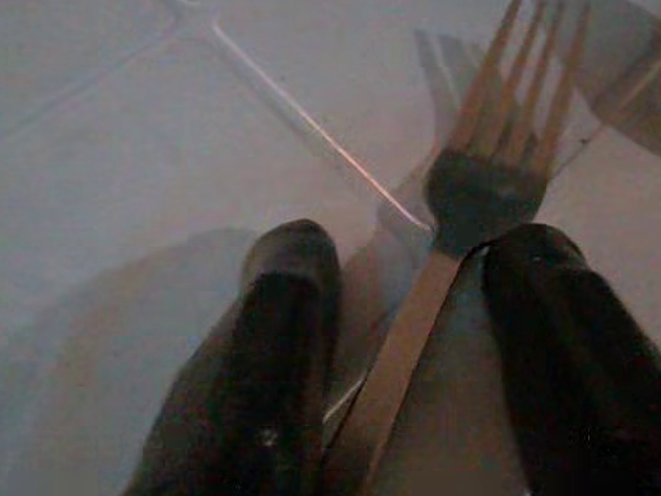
Q: Compute the depth of pixel (233, 35) in camera coordinates. Measure in inches.
A: 6.0
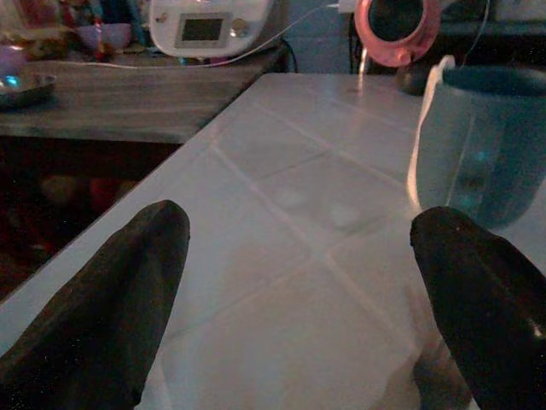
Q: Compute the depth of pixel (520, 157) in camera coordinates. Measure in inches.
A: 7.1
